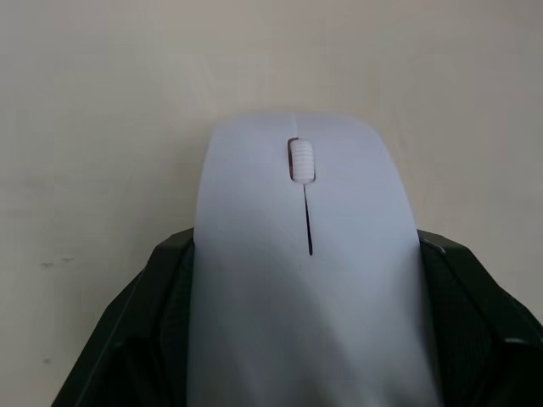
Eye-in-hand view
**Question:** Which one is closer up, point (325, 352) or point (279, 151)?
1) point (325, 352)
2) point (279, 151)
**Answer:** 1) point (325, 352)

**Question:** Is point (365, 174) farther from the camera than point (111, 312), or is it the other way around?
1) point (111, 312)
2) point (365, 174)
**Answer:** 2) point (365, 174)

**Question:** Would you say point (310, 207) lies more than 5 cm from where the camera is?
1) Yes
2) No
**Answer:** 1) Yes

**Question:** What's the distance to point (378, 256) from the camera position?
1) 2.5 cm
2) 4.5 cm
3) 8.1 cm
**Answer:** 3) 8.1 cm

